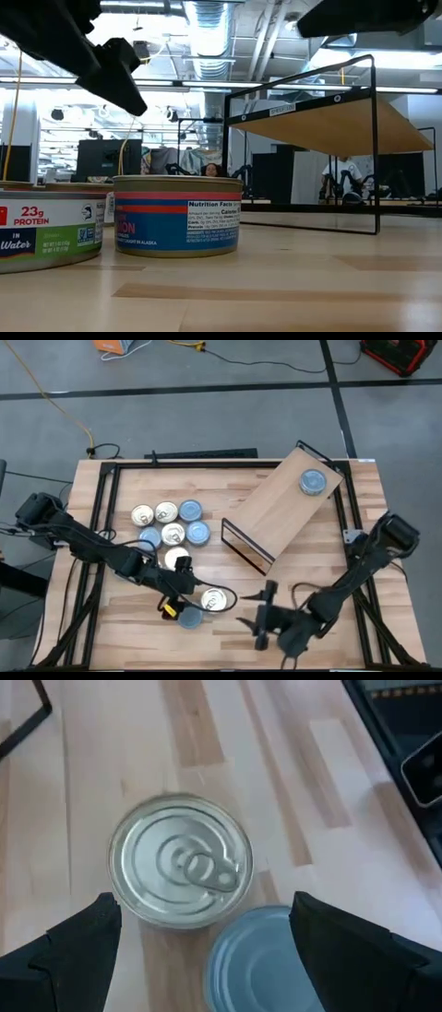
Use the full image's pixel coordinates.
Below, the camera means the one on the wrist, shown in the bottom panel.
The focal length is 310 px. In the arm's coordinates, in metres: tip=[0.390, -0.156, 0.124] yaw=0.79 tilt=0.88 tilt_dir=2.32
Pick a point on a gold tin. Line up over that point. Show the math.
Gold tin: pixel (182, 860)
Spot straight below the gripper: (184, 966)
Error right in the picture ≈ -0.003 m
Error up in the picture ≈ 0.052 m
Picture right, in the arm's axes = (cos(yaw), sin(yaw)) = (cos(0.79), sin(0.79)) = (0.704, 0.710)
Picture up, in the arm's axes = (-sin(yaw), cos(yaw)) = (-0.710, 0.704)
Move = error right · picture right + error up · picture up = -0.003 · (0.704, 0.710) + 0.052 · (-0.710, 0.704) = (-0.039, 0.034) m
New position = tip + move = (0.390, -0.156) + (-0.039, 0.034) = (0.351, -0.122) m
Length of the move = √((-0.039)² + 0.034²) = 0.052 m
Already lined up (within 0.02 m)? 0.052 ≥ 0.02, so no
